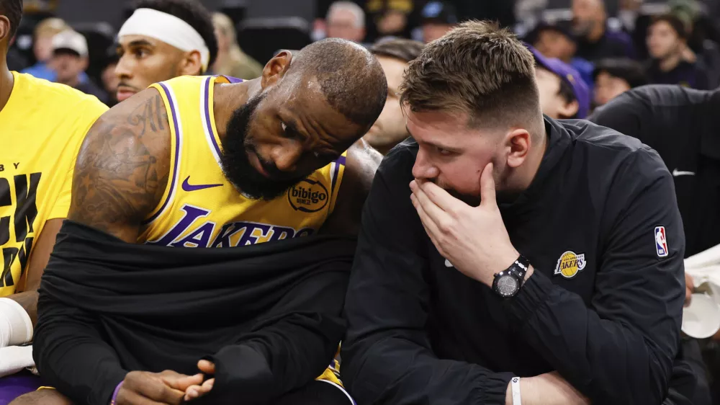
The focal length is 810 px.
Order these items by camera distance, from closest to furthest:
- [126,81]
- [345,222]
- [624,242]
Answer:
[624,242] < [345,222] < [126,81]

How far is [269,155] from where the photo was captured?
95.6 inches

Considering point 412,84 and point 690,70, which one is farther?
point 690,70

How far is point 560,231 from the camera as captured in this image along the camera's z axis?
229 cm

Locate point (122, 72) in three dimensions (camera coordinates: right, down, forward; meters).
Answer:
(-1.18, -0.65, 4.05)

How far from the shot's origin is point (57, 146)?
2.90 meters

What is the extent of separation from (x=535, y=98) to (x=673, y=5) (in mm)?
7261

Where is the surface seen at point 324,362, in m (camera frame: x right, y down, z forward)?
(-0.11, 0.48, 2.42)

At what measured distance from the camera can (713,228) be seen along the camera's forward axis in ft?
11.3

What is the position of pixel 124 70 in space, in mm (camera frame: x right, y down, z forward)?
(-1176, -659, 4059)

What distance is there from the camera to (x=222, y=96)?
258cm

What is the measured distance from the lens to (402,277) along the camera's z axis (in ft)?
7.83

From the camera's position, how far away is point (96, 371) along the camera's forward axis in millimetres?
2186

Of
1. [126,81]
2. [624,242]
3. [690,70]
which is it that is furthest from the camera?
[690,70]

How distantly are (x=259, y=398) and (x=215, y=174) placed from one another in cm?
68

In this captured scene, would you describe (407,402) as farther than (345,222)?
No

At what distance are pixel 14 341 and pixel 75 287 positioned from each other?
0.43 metres

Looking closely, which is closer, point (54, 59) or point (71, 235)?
point (71, 235)

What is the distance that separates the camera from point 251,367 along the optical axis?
219 cm

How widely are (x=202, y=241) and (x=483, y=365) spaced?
930mm

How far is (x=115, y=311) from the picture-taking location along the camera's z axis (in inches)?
93.6

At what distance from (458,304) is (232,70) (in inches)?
229

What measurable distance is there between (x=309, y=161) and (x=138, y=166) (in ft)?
1.64
